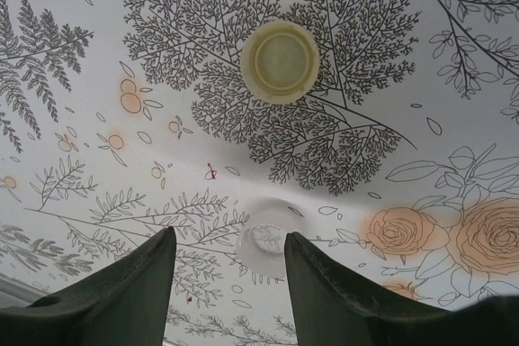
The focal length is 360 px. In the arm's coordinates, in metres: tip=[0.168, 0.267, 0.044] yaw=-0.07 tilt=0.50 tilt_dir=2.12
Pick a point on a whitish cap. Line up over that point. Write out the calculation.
Whitish cap: pixel (263, 238)
Going straight down, the gripper lands at: (250, 200)
Error right in the image: about 0.008 m
Error up in the image: about -0.022 m
Image right, in the arm's axes = (cos(yaw), sin(yaw)) = (cos(-0.07), sin(-0.07)) = (0.998, -0.070)
Image up, in the arm's axes = (-sin(yaw), cos(yaw)) = (0.070, 0.998)
Move = error right * image right + error up * image up = 0.008 * (0.998, -0.070) + (-0.022) * (0.070, 0.998) = (0.006, -0.023) m
New position = tip + move = (0.168, 0.267) + (0.006, -0.023) = (0.174, 0.244) m
Length of the move = sqrt(0.006^2 + (-0.023)^2) = 0.024 m
Lined up to begin with (within 0.02 m)? 0.024 >= 0.02, so no
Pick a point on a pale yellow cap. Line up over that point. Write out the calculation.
Pale yellow cap: pixel (280, 60)
Going straight down, the gripper lands at: (250, 200)
Error right in the image: about 0.011 m
Error up in the image: about 0.067 m
Image right, in the arm's axes = (cos(yaw), sin(yaw)) = (cos(-0.07), sin(-0.07)) = (0.998, -0.070)
Image up, in the arm's axes = (-sin(yaw), cos(yaw)) = (0.070, 0.998)
Move = error right * image right + error up * image up = 0.011 * (0.998, -0.070) + 0.067 * (0.070, 0.998) = (0.016, 0.066) m
New position = tip + move = (0.168, 0.267) + (0.016, 0.066) = (0.184, 0.333) m
Length of the move = sqrt(0.016^2 + 0.066^2) = 0.068 m
Lined up to begin with (within 0.02 m)? 0.068 >= 0.02, so no
